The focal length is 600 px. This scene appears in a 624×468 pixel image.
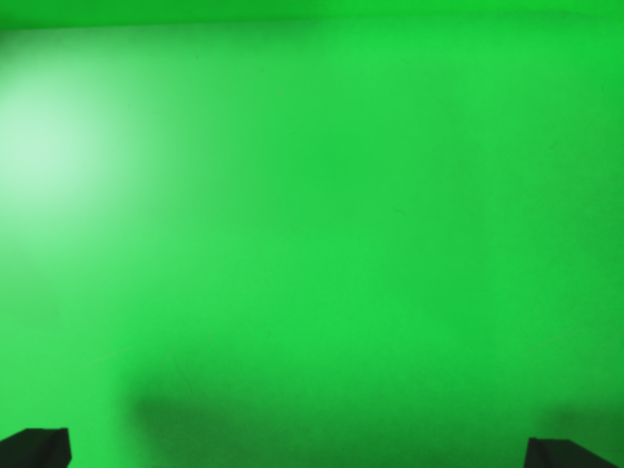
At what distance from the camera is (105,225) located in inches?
5.06

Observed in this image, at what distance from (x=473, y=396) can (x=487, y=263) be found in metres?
0.030

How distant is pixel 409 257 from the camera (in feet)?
0.423

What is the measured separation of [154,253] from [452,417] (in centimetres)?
7.5

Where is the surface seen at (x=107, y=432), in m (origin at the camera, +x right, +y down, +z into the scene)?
(-0.045, 0.044, 0.135)

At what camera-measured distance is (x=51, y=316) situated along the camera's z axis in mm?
131

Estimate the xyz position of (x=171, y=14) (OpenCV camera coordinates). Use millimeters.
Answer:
(-27, -42, 114)

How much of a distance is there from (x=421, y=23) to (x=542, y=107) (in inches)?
1.21

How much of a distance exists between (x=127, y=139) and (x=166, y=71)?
16mm

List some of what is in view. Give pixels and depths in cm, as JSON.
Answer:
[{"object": "tray", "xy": [323, 230], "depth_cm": 12.8}]

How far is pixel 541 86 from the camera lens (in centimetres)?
12.4

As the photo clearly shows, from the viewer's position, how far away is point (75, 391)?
13.3cm

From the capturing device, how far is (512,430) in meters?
0.134

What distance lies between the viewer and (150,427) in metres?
0.134

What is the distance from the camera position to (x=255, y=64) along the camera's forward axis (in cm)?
12.4
